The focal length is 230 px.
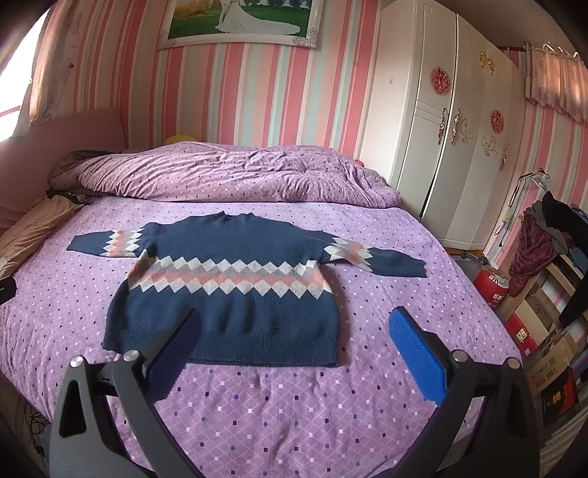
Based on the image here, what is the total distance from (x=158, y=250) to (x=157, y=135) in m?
1.597

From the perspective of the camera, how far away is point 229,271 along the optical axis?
597 millimetres

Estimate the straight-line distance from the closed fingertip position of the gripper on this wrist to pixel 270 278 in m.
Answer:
0.464

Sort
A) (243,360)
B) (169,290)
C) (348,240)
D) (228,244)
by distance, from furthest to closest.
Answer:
1. (348,240)
2. (228,244)
3. (169,290)
4. (243,360)

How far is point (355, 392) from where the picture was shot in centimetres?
33.9

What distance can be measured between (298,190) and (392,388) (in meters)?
0.901

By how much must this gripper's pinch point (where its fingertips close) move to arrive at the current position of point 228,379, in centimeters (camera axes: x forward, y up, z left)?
(21.7, -21.4, 12.2)

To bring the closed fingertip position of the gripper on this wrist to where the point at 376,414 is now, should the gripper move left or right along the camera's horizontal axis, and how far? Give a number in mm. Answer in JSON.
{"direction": "right", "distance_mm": 149}

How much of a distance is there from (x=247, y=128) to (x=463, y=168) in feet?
5.945

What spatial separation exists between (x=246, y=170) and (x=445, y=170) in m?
1.418

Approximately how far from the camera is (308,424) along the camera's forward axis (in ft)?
0.958

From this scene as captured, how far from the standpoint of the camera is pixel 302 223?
0.897 meters

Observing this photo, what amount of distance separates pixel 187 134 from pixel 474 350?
222.4 cm

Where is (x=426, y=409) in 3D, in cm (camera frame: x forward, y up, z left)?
(29.7, -33.1, -26.0)

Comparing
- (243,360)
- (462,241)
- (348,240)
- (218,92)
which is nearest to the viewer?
(243,360)

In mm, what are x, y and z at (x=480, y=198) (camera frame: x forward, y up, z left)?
(1529, 399, -1713)

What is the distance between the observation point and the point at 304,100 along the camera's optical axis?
160.5cm

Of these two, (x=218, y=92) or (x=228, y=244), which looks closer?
(x=228, y=244)

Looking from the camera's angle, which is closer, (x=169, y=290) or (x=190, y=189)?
(x=169, y=290)

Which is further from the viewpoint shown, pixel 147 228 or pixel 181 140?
pixel 181 140

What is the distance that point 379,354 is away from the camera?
417 mm

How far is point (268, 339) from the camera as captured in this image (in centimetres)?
42.6

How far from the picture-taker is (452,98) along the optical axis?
1080 millimetres

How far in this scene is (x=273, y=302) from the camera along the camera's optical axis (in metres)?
0.518

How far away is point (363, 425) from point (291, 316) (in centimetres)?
28.4

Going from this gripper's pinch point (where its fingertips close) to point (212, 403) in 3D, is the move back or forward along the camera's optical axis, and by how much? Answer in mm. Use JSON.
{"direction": "forward", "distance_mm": 170}

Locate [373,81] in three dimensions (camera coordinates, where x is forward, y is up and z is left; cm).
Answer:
(150.4, 138.5, -68.3)
